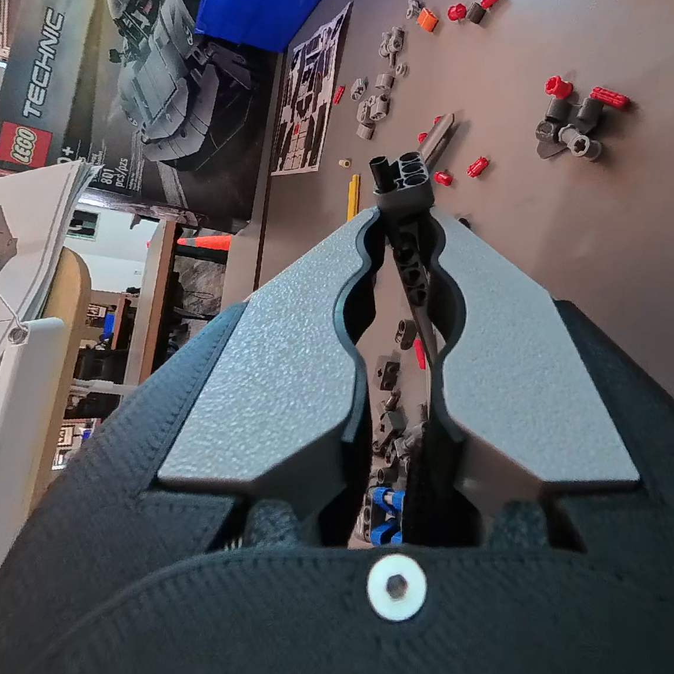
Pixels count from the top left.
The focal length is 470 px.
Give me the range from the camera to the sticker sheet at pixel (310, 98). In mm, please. 442 millimeters
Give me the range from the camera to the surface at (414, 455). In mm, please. 230 millimeters
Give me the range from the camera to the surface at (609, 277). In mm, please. 145 millimeters
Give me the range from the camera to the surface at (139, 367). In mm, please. 1693 millimeters
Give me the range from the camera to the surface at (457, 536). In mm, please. 118 millimeters
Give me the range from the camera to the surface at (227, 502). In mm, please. 68 millimeters
